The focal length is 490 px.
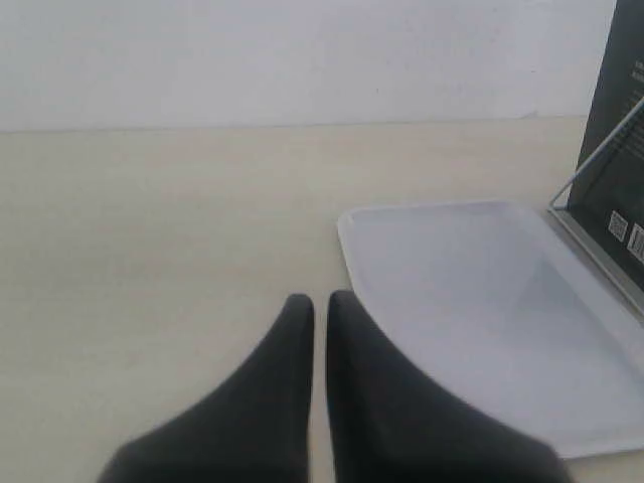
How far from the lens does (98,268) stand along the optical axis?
0.430 metres

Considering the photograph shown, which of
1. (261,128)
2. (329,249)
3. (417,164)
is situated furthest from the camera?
(261,128)

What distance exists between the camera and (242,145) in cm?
63.0

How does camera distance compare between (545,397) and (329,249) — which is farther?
(329,249)

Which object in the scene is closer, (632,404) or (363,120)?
(632,404)

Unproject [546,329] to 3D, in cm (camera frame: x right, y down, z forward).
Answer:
(16.8, 8.2, 37.1)

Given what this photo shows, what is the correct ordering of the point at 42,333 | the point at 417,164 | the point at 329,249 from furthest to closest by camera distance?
the point at 417,164 → the point at 329,249 → the point at 42,333

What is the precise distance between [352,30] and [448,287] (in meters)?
0.366

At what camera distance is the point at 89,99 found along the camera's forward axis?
0.637 metres

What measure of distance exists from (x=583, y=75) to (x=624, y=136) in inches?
13.28

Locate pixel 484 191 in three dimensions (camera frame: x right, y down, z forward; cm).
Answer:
(17.7, -3.0, 53.5)

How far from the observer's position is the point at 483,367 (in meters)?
0.340

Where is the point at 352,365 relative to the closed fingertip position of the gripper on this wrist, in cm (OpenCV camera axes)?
(0.4, -0.7, -3.7)

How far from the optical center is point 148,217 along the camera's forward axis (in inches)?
19.38

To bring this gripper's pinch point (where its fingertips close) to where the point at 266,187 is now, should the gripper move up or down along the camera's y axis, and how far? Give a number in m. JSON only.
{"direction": "up", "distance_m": 0.067}

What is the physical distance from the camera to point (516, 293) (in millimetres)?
402

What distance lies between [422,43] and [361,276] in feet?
1.204

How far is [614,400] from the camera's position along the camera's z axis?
0.318 m

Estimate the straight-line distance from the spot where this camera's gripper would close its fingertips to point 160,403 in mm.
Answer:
240

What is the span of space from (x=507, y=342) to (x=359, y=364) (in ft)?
1.022

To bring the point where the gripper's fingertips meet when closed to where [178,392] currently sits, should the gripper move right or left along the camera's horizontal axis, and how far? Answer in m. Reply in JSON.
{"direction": "left", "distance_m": 0.094}

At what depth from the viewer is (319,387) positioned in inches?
12.78

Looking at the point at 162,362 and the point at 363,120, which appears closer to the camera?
the point at 162,362

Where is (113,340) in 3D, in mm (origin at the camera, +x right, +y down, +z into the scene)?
(-151, 89, 364)

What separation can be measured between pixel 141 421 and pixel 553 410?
255 mm

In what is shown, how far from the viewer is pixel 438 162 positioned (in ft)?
1.956
